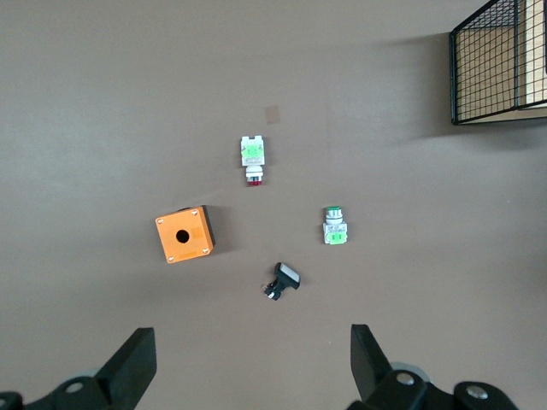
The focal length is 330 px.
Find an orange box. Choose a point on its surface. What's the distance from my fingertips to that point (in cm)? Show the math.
Where the fingertips would meet: pixel (255, 333), depth: about 16.4 cm
Orange box: pixel (185, 231), depth: about 54.0 cm
Forward = object depth - fingertip depth = 54.0 - 16.4 = 37.6 cm
Right of the fingertips: about -13.8 cm
Down from the fingertips: about -2.6 cm
Total distance = sqrt(forward^2 + right^2 + down^2) = sqrt(37.6^2 + (-13.8)^2 + (-2.6)^2) = 40.1 cm
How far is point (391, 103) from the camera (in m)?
0.57
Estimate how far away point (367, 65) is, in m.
0.56
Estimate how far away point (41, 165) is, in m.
0.57
